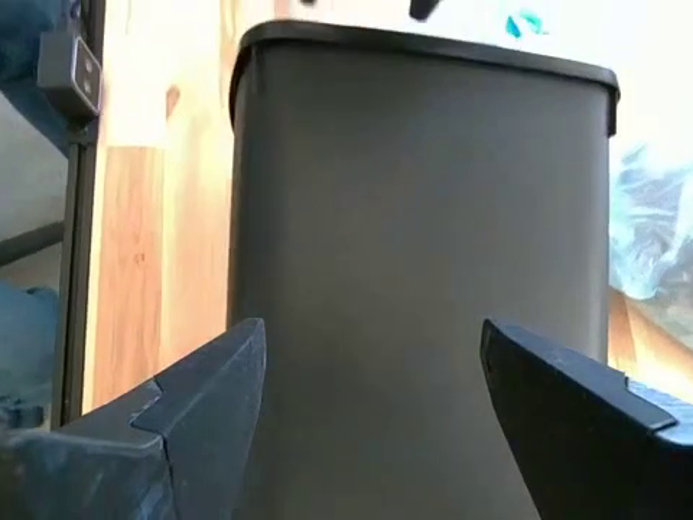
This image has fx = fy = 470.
Question: Let me know whether the spot at pixel (x=81, y=130) is farther from the camera than 60cm. Yes or no?
Answer: no

Question: Length of the straight line joining the spot at pixel (x=568, y=478) and the spot at pixel (x=186, y=270)? Roughly is fine.
Answer: 33cm

Question: Need the camera-distance difference: the spot at pixel (x=186, y=270) minus the spot at pixel (x=669, y=484). Roughly is fine.
Answer: 31cm

Question: camera to the spot at pixel (x=568, y=478) distance pls
Roughly is fine.
Answer: 7cm

Question: Measure the straight-line distance from the spot at pixel (x=445, y=153) to the spot at pixel (x=81, y=130). Roughly is fine.
Answer: 30cm

Question: What's the depth of the spot at pixel (x=344, y=340) in this frame? Roughly is fine.
Answer: 22cm

Question: From where this photo was taken, how far away is the spot at pixel (x=275, y=478)? Roughly is fine.
Answer: 21cm

